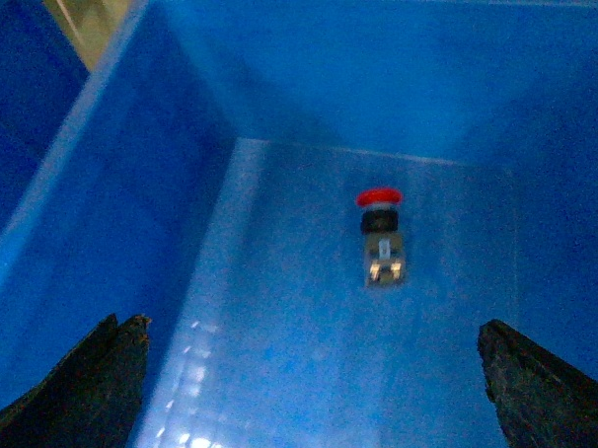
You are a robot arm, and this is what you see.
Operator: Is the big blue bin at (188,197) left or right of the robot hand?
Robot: left
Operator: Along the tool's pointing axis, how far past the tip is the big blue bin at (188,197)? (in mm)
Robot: 272
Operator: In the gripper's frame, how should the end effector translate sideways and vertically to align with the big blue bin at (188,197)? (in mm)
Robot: 99 left, then 83 down
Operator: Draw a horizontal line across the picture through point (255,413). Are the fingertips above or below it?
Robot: above
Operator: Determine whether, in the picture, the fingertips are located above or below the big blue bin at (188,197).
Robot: below
